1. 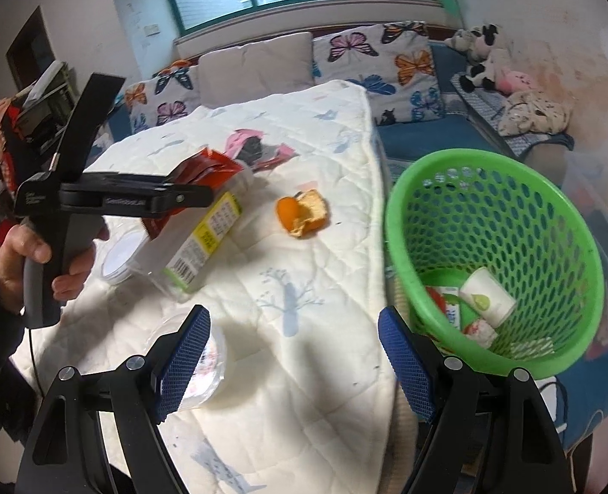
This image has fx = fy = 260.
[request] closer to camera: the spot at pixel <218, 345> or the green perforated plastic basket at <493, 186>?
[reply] The spot at pixel <218, 345> is nearer.
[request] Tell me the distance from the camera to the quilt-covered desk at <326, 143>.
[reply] I'd say 343 mm.
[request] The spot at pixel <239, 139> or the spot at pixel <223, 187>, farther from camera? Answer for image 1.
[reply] The spot at pixel <239, 139> sits farther back.
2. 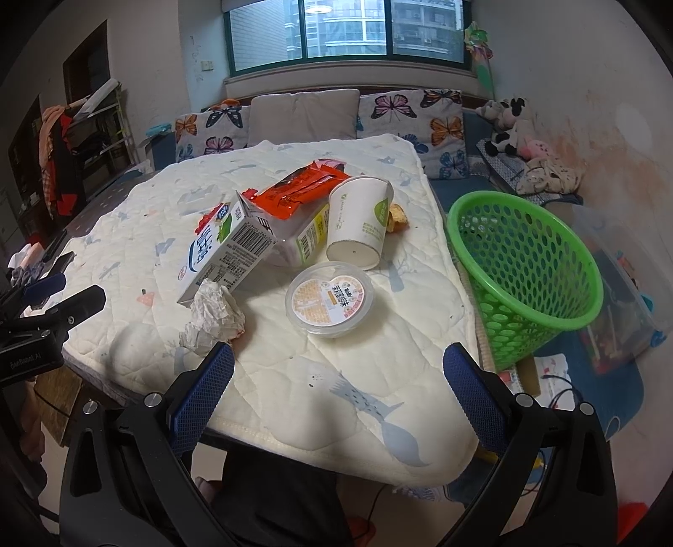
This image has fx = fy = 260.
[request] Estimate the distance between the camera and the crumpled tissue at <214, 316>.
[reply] Maybe 179 mm.
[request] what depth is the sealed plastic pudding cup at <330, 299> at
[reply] Depth: 203 mm.
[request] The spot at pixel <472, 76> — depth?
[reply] Looks like 1413 mm.
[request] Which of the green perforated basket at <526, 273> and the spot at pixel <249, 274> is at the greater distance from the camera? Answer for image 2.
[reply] The green perforated basket at <526, 273>, by depth.
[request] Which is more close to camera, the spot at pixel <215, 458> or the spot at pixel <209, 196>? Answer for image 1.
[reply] Closer: the spot at pixel <215, 458>
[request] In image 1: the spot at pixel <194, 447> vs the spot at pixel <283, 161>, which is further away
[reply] the spot at pixel <283, 161>
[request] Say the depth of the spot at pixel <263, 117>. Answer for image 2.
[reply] The camera is 1149 mm from the spot at pixel <263, 117>.
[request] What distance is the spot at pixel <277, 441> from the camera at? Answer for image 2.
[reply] It's roughly 151 mm from the lens.
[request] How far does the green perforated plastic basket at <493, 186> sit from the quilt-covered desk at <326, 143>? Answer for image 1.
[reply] I get 240 mm.
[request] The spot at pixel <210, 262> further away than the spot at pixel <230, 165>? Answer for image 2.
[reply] No
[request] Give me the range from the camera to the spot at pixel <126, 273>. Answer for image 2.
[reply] Looks like 293 mm.
